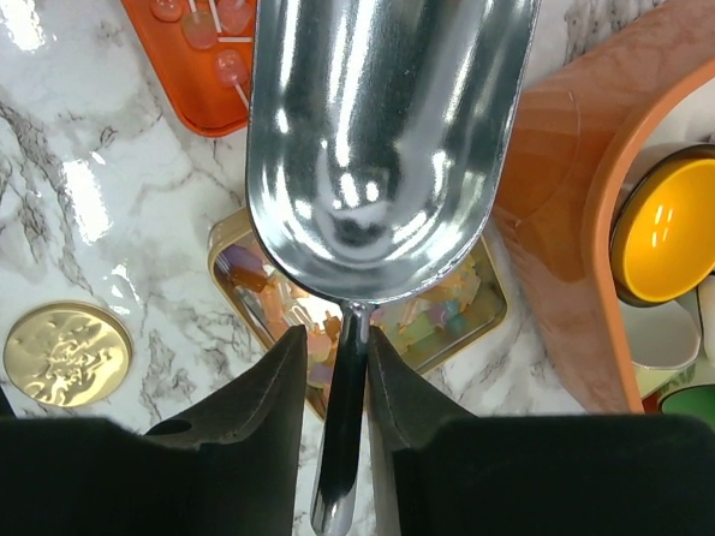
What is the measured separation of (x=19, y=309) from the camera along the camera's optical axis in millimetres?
329

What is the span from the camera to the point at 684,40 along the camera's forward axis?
269 millimetres

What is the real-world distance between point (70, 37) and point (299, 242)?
263 millimetres

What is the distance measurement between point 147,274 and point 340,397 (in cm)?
27.0

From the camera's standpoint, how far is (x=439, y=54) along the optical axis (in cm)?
10.6

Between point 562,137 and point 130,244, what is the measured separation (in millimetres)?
296

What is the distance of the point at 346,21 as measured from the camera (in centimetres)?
9.9

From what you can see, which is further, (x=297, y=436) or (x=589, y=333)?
(x=589, y=333)

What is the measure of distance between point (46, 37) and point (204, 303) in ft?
0.653

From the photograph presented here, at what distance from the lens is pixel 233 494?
0.062 m

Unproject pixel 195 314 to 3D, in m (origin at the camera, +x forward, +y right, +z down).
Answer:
(0.369, -0.128, 0.036)

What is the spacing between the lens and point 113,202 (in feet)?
1.059

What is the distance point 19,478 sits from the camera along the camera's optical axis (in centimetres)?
3.1

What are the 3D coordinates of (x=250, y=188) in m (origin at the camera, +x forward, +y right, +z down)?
(0.116, -0.026, -0.020)

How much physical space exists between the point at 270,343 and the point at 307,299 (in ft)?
0.155

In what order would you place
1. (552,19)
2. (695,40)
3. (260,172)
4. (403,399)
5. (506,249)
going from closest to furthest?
(403,399) → (260,172) → (695,40) → (552,19) → (506,249)

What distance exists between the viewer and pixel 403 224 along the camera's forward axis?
119 millimetres

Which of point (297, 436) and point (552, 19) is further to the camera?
point (552, 19)

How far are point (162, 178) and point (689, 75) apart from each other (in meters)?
0.311

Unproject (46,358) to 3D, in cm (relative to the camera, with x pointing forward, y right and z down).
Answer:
(33.6, -22.6, 6.6)

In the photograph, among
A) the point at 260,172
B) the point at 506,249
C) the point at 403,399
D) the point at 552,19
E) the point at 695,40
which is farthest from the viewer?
the point at 506,249

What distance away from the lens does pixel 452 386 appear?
0.478 m
